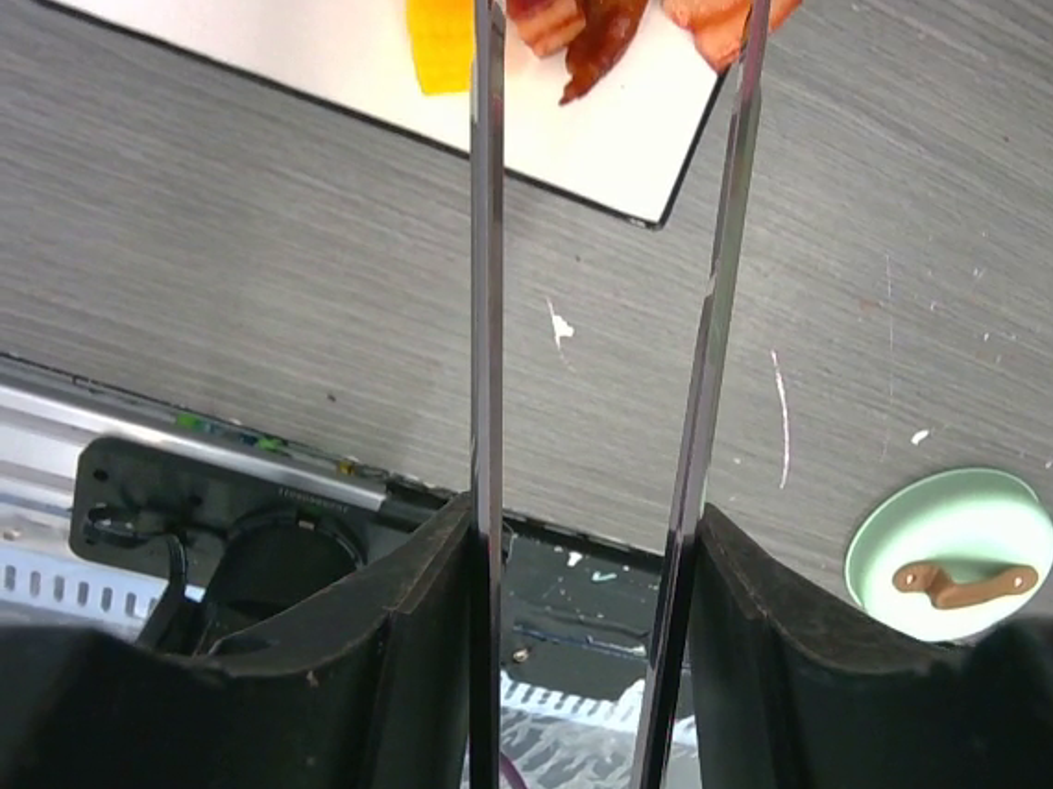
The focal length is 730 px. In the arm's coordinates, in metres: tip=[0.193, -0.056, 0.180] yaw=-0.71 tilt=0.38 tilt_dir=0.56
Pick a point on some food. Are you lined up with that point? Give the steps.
Food: at (617, 26)
Where the gripper would land: (538, 262)
Error right in the picture ≈ 0.025 m
Error up in the picture ≈ 0.086 m
Picture right, in the arm's axes = (cos(yaw), sin(yaw)) = (cos(-0.71), sin(-0.71)) = (0.758, -0.652)
Picture up, in the arm's axes = (-sin(yaw), cos(yaw)) = (0.652, 0.758)
Move = error right * picture right + error up * picture up = 0.025 * (0.758, -0.652) + 0.086 * (0.652, 0.758) = (0.075, 0.049) m
New position = tip + move = (0.193, -0.056) + (0.075, 0.049) = (0.268, -0.007) m
Distance to move = sqrt(0.075^2 + 0.049^2) = 0.090 m
Lined up (within 0.02 m)? 0.090 >= 0.02, so no
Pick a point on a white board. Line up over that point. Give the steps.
White board: at (329, 41)
Where the gripper would land: (538, 262)
Error right in the picture ≈ -0.067 m
Error up in the picture ≈ 0.081 m
Picture right, in the arm's axes = (cos(yaw), sin(yaw)) = (cos(-0.71), sin(-0.71)) = (0.758, -0.652)
Picture up, in the arm's axes = (-sin(yaw), cos(yaw)) = (0.652, 0.758)
Move = error right * picture right + error up * picture up = -0.067 * (0.758, -0.652) + 0.081 * (0.652, 0.758) = (0.002, 0.105) m
New position = tip + move = (0.193, -0.056) + (0.002, 0.105) = (0.195, 0.049) m
Distance to move = sqrt(0.002^2 + 0.105^2) = 0.105 m
Lined up before the move (within 0.02 m)? 0.105 >= 0.02, so no
